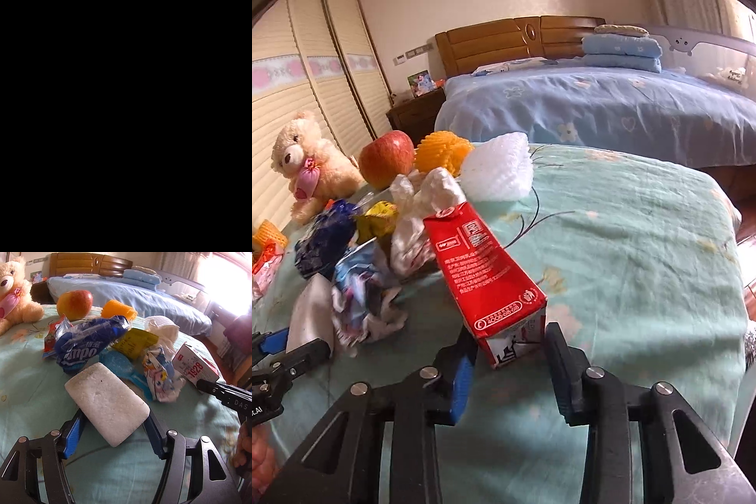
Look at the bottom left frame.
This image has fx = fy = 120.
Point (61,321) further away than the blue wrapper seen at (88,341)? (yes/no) Yes
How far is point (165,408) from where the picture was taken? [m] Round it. Maybe 0.15 meters.
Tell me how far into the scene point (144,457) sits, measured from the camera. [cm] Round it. Point (144,457) sits about 10 centimeters away.
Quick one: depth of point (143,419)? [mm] Maybe 96 millimeters.
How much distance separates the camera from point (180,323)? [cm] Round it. That's 72 centimeters.
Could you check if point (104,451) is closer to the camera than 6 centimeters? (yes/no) No
